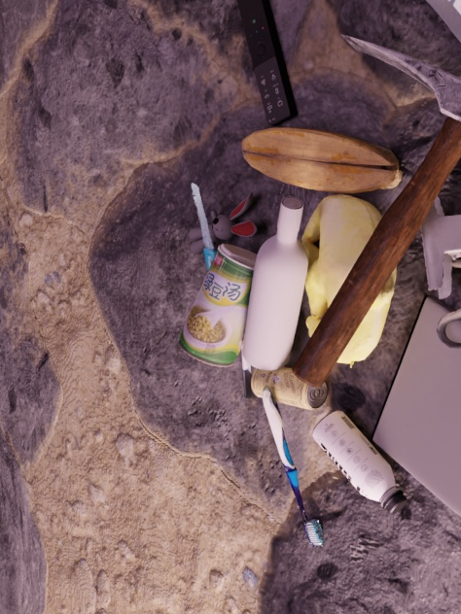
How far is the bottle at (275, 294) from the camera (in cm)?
89.6
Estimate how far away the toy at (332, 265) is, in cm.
86.5
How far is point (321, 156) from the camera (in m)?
0.868
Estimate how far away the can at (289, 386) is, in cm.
94.6
